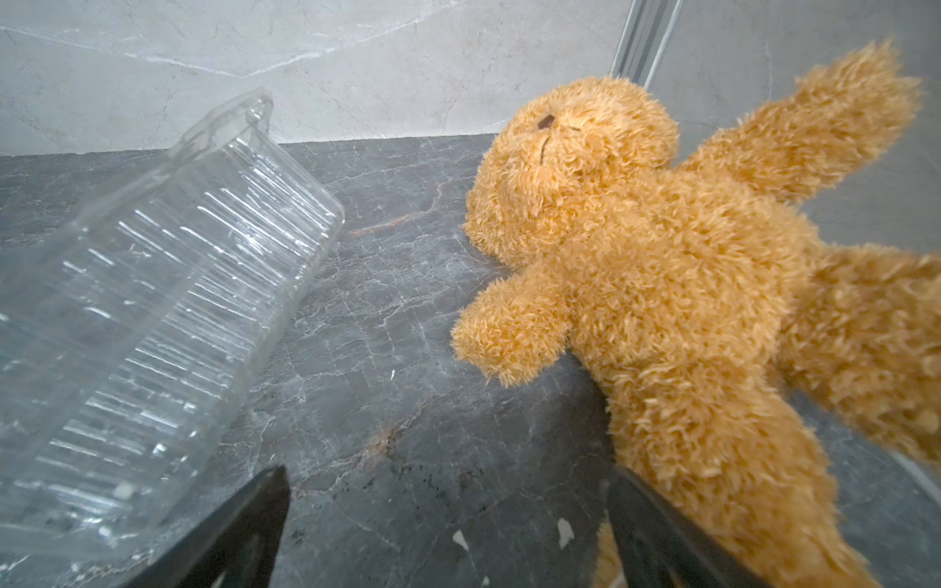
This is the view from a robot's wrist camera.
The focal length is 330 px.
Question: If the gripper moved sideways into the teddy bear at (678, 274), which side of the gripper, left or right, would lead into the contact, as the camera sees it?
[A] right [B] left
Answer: [A] right

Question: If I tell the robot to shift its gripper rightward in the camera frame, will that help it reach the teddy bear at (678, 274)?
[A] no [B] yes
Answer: [B] yes

